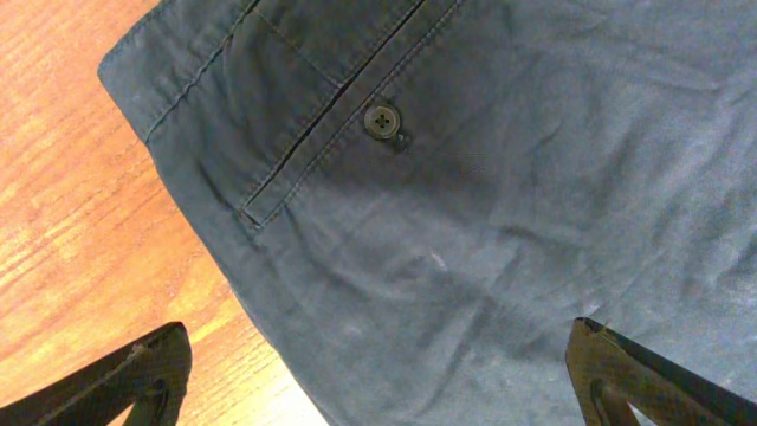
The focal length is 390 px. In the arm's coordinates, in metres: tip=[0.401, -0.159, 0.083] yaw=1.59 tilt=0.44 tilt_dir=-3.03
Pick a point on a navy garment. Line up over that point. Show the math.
Navy garment: at (419, 253)
Spot straight below the gripper: (382, 293)
Error right in the image ≈ 0.016 m
Error up in the image ≈ 0.018 m
Image right, in the arm's axes = (cos(yaw), sin(yaw)) = (cos(1.59), sin(1.59)) = (-0.019, 1.000)
Image up, in the arm's axes = (-sin(yaw), cos(yaw)) = (-1.000, -0.019)
Move = error right × image right + error up × image up = 0.016 × (-0.019, 1.000) + 0.018 × (-1.000, -0.019) = (-0.018, 0.016) m
Target = tip + move = (0.401, -0.159) + (-0.018, 0.016) = (0.383, -0.143) m
Length of the move = √((-0.018)² + 0.016²) = 0.024 m
Lined up before the move (within 0.02 m)? 0.024 ≥ 0.02, so no
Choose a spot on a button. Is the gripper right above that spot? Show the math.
Button: at (382, 116)
Spot straight below the gripper: (382, 293)
Error right in the image ≈ 0.000 m
Error up in the image ≈ 0.077 m
Image right, in the arm's axes = (cos(yaw), sin(yaw)) = (cos(1.59), sin(1.59)) = (-0.019, 1.000)
Image up, in the arm's axes = (-sin(yaw), cos(yaw)) = (-1.000, -0.019)
Move = error right × image right + error up × image up = 0.000 × (-0.019, 1.000) + 0.077 × (-1.000, -0.019) = (-0.077, -0.001) m
Target = tip + move = (0.401, -0.159) + (-0.077, -0.001) = (0.324, -0.160) m
Length of the move = √((-0.077)² + (-0.001)²) = 0.077 m
Lined up (within 0.02 m)? 0.077 ≥ 0.02, so no
